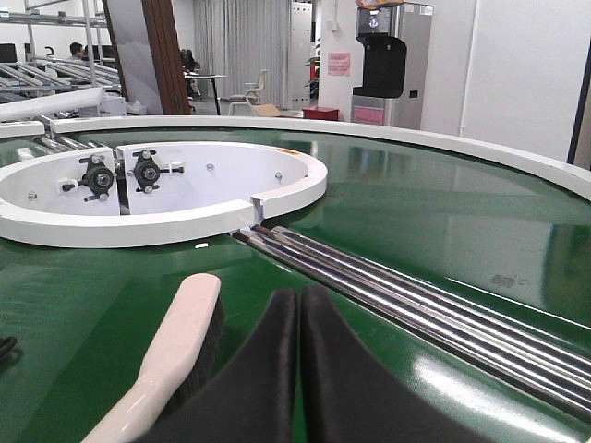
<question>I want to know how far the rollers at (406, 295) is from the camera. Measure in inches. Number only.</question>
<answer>20.1</answer>
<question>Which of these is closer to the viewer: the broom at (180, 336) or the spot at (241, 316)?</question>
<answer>broom at (180, 336)</answer>
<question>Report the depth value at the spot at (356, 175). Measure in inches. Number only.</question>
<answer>41.2</answer>
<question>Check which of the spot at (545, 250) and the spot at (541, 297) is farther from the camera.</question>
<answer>spot at (545, 250)</answer>
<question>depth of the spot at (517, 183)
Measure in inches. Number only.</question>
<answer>39.0</answer>
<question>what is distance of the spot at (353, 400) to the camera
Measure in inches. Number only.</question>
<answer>2.7</answer>
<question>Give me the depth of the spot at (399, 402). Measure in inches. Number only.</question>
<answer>2.6</answer>
